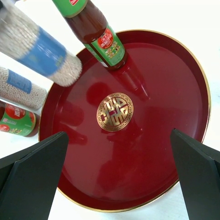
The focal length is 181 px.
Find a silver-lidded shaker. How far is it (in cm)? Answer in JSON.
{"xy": [36, 48], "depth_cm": 22.7}
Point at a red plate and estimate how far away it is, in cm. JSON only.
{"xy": [160, 151], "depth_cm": 25.6}
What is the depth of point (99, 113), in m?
0.321
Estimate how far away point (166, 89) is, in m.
0.283
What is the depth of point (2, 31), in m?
0.201
